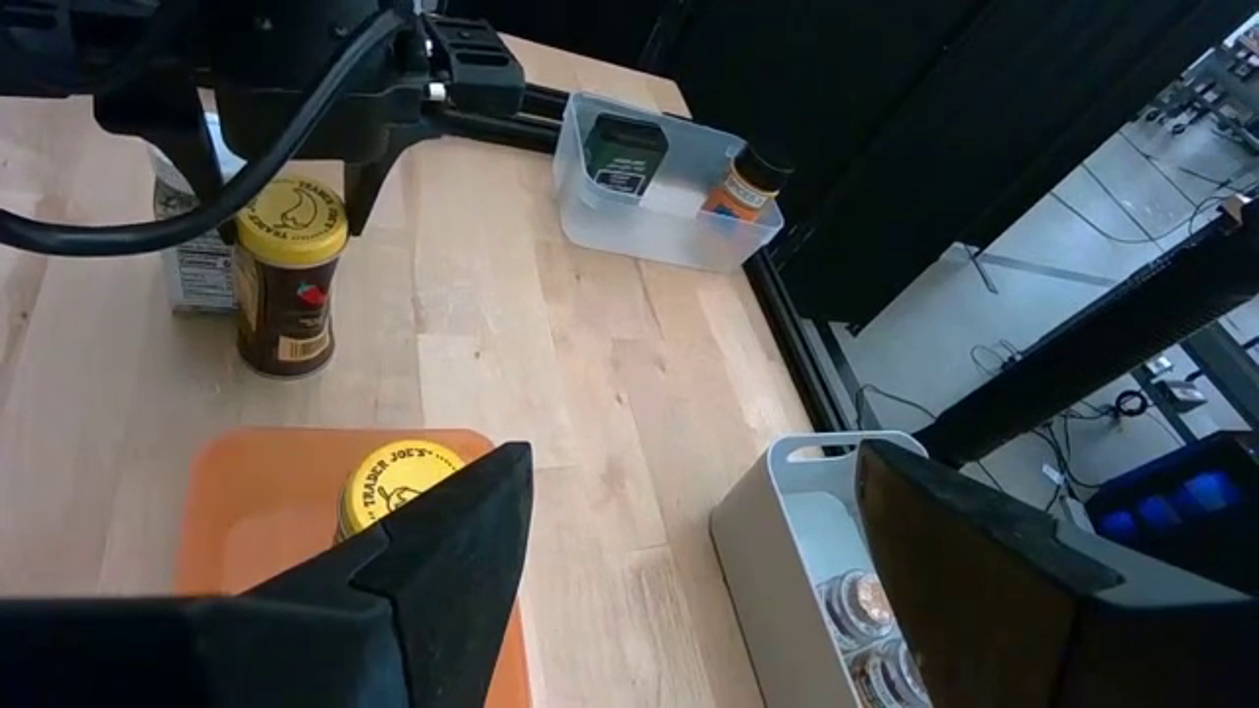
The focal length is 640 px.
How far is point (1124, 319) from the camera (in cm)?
124.3
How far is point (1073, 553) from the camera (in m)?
0.066
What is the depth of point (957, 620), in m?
0.078
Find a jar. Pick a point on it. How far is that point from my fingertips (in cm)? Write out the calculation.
Where the fingertips would meet: at (697, 466), depth ≈ 10.9 cm
Jar: at (290, 280), depth ≈ 29.3 cm
Forward = object depth − fingertip depth = 29.3 − 10.9 = 18.4 cm
Right of the fingertips ≈ -17.0 cm
Down from the fingertips ≈ -5.4 cm
Distance = √(forward² + right² + down²) = √(18.4² + (-17.0)² + (-5.4)²) = 25.6 cm
